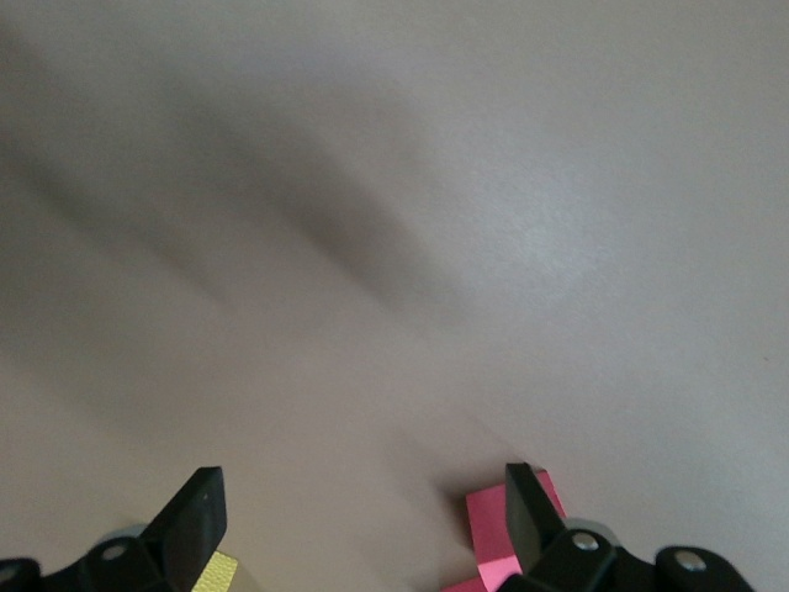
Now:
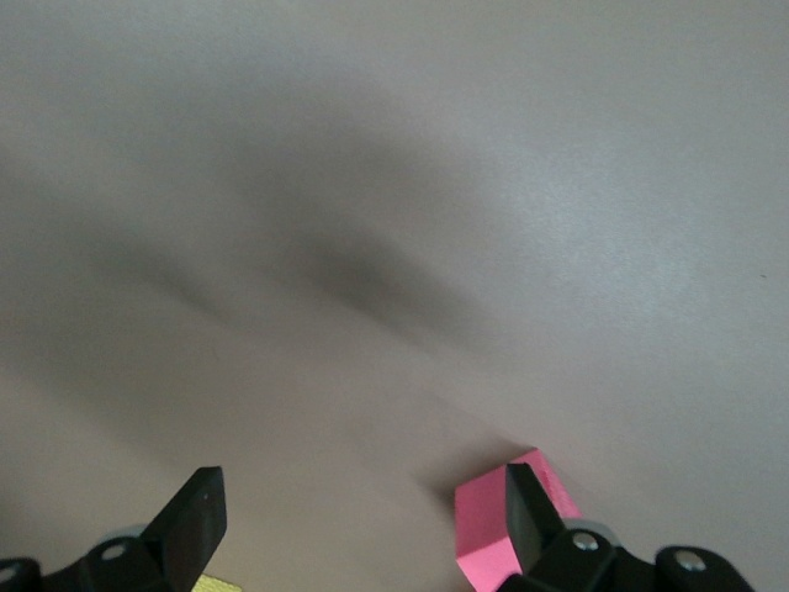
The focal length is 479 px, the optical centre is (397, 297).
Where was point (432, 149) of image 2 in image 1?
[525, 196]
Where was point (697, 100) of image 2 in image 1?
[758, 205]
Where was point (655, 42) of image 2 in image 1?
[739, 148]
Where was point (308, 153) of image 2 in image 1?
[409, 172]
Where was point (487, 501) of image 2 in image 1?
[502, 513]
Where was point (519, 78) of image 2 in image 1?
[619, 150]
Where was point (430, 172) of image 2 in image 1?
[519, 215]
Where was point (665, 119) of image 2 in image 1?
[728, 215]
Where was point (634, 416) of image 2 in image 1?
[635, 455]
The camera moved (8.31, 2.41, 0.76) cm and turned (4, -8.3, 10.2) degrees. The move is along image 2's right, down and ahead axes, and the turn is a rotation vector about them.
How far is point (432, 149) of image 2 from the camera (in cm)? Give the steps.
Match in image 1: (525, 196)
Lens distortion: small
Without the rotation = (525, 196) rotated by (-4, 8.3, -10.2) degrees = (582, 198)
Disparity in x = 582 − 432 = 150 px
Pixels from centre = 582 − 397 = 185 px
Depth = (focal length × move right − pixels from centre × move ahead) ÷ disparity = (479 × 8.31 − 185 × 0.76) ÷ 150 = (3980.49 − 140.6) ÷ 150 = 3839.89 ÷ 150 = 25.6 cm
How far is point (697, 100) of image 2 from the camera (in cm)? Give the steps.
Match in image 1: (758, 205)
Lens distortion: small
Without the rotation = (758, 205) rotated by (-4, 8.3, -10.2) degrees = (850, 154)
Disparity in x = 850 − 697 = 153 px
Pixels from centre = 850 − 397 = 453 px
Depth = (focal length × move right − pixels from centre × move ahead) ÷ disparity = (479 × 8.31 − 453 × 0.76) ÷ 153 = (3980.49 − 344.28) ÷ 153 = 3636.21 ÷ 153 = 23.8 cm
